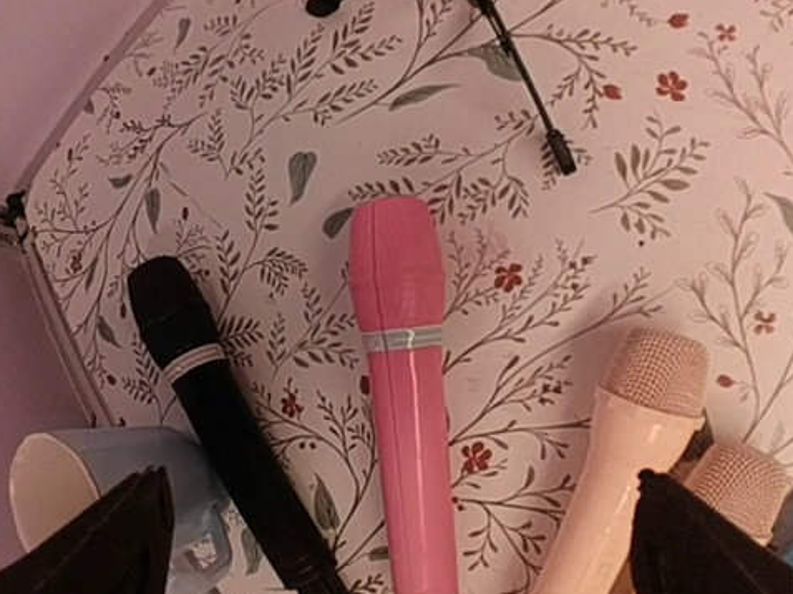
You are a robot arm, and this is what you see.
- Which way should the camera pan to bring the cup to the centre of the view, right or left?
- left
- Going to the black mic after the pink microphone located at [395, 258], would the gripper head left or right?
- left
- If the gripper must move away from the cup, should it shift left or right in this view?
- right
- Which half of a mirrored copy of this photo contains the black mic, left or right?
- right
